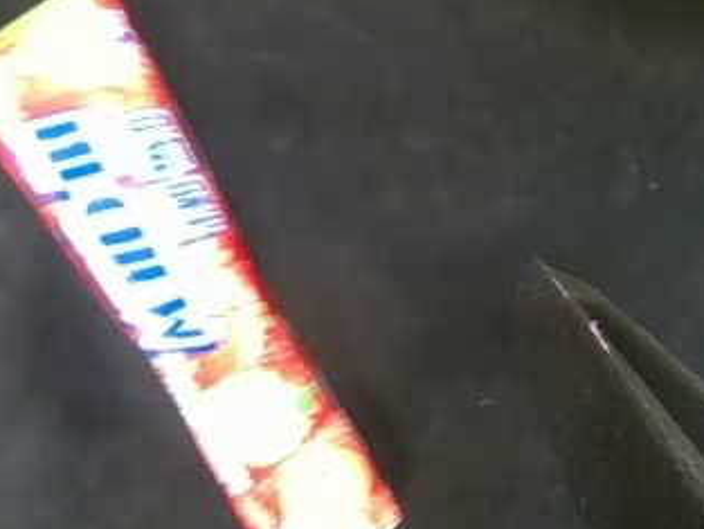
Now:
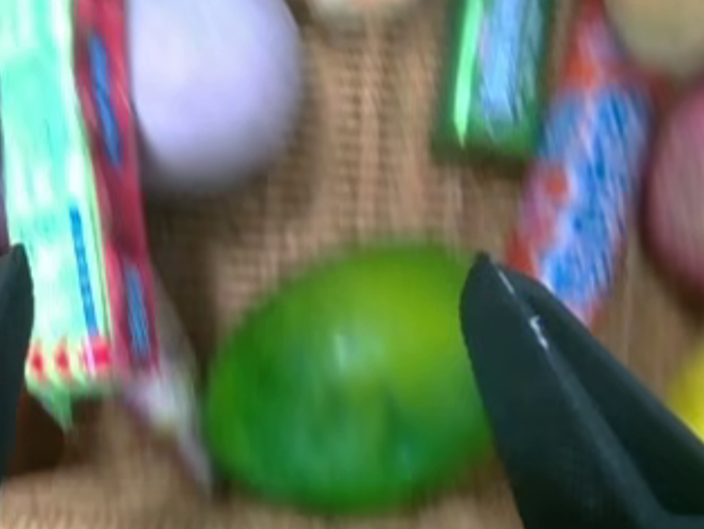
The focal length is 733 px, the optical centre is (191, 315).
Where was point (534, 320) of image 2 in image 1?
on the gripper
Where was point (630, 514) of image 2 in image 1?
on the gripper
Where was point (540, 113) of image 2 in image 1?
out of view
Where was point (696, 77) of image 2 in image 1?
out of view
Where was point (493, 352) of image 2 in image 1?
on the gripper
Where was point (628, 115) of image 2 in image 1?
out of view
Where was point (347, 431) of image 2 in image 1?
out of view
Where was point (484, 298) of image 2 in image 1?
on the gripper
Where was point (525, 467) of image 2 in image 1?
on the gripper
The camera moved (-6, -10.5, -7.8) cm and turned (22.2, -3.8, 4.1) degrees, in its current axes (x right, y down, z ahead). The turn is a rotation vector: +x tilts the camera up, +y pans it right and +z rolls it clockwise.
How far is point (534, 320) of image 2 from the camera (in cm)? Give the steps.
Same point in image 1: it moves with the camera, so can't triangulate
Depth by eye ≈ 10.9 cm
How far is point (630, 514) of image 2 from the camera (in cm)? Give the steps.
Same point in image 1: it moves with the camera, so can't triangulate
Depth by eye ≈ 8.0 cm
